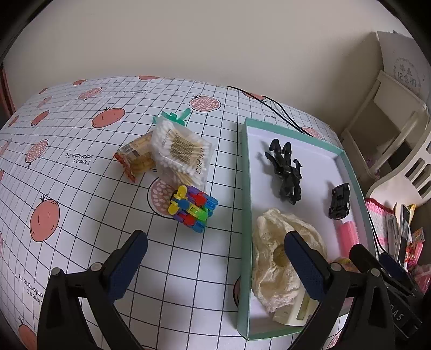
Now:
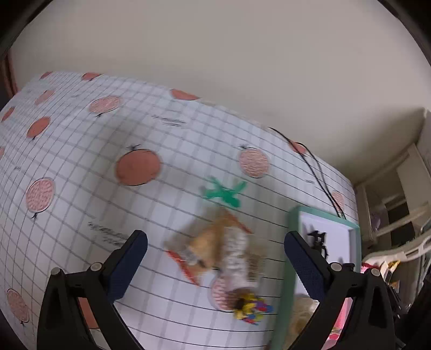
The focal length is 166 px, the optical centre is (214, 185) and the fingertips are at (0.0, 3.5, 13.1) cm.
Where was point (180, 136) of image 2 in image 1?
[141, 97]
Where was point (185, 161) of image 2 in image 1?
[142, 109]
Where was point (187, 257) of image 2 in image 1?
[125, 150]
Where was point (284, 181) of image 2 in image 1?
[238, 113]
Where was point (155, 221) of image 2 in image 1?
[112, 143]
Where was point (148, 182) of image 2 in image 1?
[113, 123]
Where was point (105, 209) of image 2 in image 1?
[79, 143]
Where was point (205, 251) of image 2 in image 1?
[142, 145]
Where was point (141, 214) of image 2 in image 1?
[103, 140]
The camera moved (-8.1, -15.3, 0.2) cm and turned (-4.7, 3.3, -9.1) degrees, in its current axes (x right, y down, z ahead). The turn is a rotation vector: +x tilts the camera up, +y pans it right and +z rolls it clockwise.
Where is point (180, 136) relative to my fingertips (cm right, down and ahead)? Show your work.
In image 1: (141, 97)
Lens distortion: too large to triangulate
Depth ≈ 26.7 cm
Right of the camera ≈ -5.8 cm
Down from the camera ≈ -8.2 cm
From the fingertips = (right, down, depth) − fingertips = (-5.8, -8.2, 26.7) − (0.0, 3.5, 13.1) = (-5.8, -11.7, 13.6) cm
If I closed now, would that point be between the fingertips? no
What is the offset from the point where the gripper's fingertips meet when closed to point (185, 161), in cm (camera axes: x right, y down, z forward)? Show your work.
In image 1: (142, 109)
Lens distortion: too large to triangulate
Depth ≈ 24.8 cm
Right of the camera ≈ -4.5 cm
Down from the camera ≈ -3.6 cm
From the fingertips = (right, down, depth) − fingertips = (-4.5, -3.6, 24.8) − (0.0, 3.5, 13.1) = (-4.5, -7.1, 11.7) cm
If I closed now, would that point be between the fingertips? no
